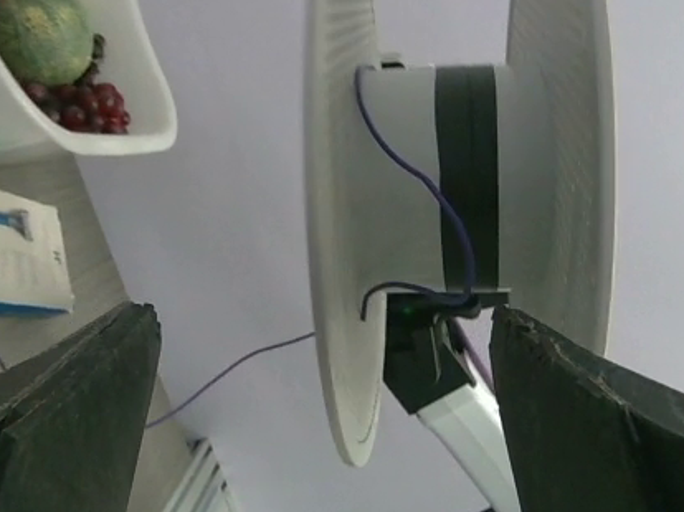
Question: Given 100 centimeters, is the surface at (182, 493) nearer the camera than that?
Answer: Yes.

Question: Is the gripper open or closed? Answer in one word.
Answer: Open

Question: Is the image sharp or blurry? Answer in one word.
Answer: Blurry

Question: Can you measure the spool at (352, 132) to the surface at (597, 4)?
Answer: 8.1 centimeters.

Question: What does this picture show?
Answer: Two dark gripper fingers reach in from the bottom corners, with a large white rounded structure with a black band and dark cables in front of a pale background, and a white container of fruit at the upper left.

Question: What distance is there between the surface at (175, 387) and the surface at (349, 223)?
Answer: 78.5 centimeters.

